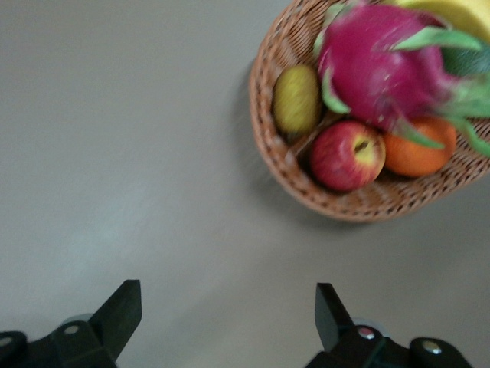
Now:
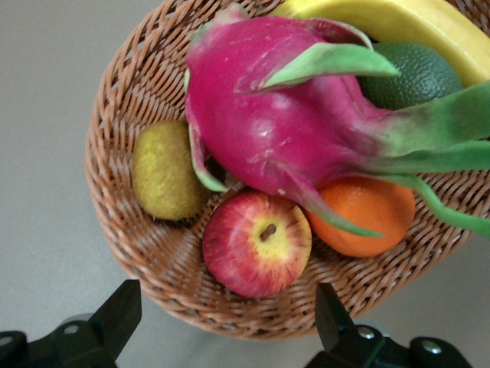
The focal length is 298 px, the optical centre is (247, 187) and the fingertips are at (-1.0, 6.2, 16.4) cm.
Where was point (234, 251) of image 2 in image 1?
[342, 154]
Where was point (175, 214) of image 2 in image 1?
[300, 128]
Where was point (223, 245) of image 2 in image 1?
[334, 149]
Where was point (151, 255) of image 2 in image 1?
[275, 153]
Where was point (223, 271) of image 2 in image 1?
[332, 165]
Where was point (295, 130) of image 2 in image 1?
[404, 78]
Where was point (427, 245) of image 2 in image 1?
[456, 175]
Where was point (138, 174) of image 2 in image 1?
[283, 97]
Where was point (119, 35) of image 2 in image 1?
out of view
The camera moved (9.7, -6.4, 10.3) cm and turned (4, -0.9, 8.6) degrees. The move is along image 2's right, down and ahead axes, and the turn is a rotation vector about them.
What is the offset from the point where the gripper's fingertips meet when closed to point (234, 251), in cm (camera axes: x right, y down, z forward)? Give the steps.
Match in image 1: (342, 154)
Lens distortion: small
Without the rotation = (342, 154) rotated by (-4, 0.9, -8.6) degrees = (342, 161)
Shift in x = 342 − 234 = 108 px
Pixels from centre = 342 − 247 = 95 px
Depth = (focal length × move right − pixels from centre × move ahead) / shift = (298 × 9.7 − 95 × 10.3) / 108 = (2890.6 − 978.5) / 108 = 1912.1 / 108 = 17.7 cm
Right of the camera = (x − centre x) × depth / focal length = (234 − 247) × 17.7 / 298 = -0.8 cm
Down from the camera = (y − centre y) × depth / focal length = (251 − 187) × 17.7 / 298 = 3.8 cm
Offset = (right, down, depth) − fingertips = (-0.8, 3.8, 17.7) − (-1.0, 6.2, 16.4) = (0.2, -2.4, 1.3) cm
Between the fingers? no
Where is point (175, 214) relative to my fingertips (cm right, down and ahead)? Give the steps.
Match in image 1: (300, 128)
Lens distortion: small
Without the rotation = (300, 128) rotated by (-4, 0.9, -8.6) degrees = (296, 142)
Shift in x = 296 − 175 = 121 px
Pixels from centre = 296 − 247 = 49 px
Depth = (focal length × move right − pixels from centre × move ahead) / shift = (298 × 9.7 − 49 × 10.3) / 121 = (2890.6 − 504.7) / 121 = 2385.9 / 121 = 19.7 cm
Right of the camera = (x − centre x) × depth / focal length = (175 − 247) × 19.7 / 298 = -4.8 cm
Down from the camera = (y − centre y) × depth / focal length = (214 − 187) × 19.7 / 298 = 1.8 cm
Offset = (right, down, depth) − fingertips = (-4.8, 1.8, 19.7) − (-1.0, 6.2, 16.4) = (-3.8, -4.4, 3.3) cm
Between the fingers? no
